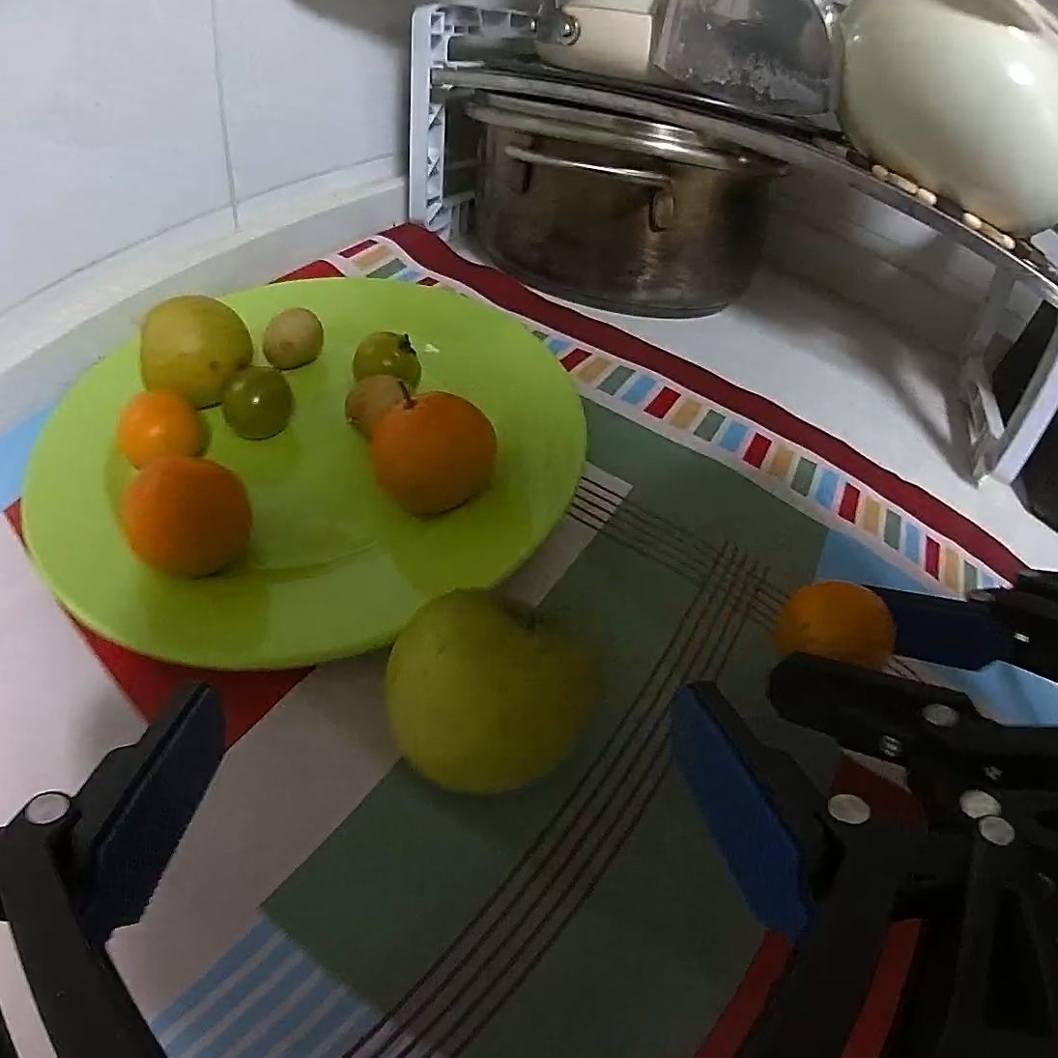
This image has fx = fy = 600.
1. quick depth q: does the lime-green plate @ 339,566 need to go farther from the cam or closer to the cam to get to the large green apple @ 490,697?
Closer
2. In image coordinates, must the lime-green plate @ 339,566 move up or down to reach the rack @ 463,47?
Up
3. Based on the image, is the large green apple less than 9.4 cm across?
Yes
